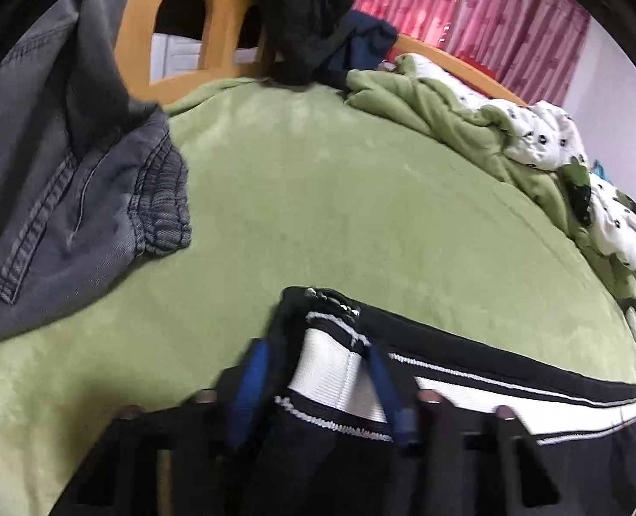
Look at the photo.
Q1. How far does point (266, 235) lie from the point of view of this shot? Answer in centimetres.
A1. 19.6 centimetres

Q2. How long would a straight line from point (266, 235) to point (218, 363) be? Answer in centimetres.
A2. 10.3 centimetres

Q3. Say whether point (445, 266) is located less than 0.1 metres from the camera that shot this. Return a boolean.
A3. false

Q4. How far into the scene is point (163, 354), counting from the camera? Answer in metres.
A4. 0.115 metres

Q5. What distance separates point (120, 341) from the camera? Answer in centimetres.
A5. 10.9 centimetres

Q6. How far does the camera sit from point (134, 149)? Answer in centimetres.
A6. 18.3 centimetres

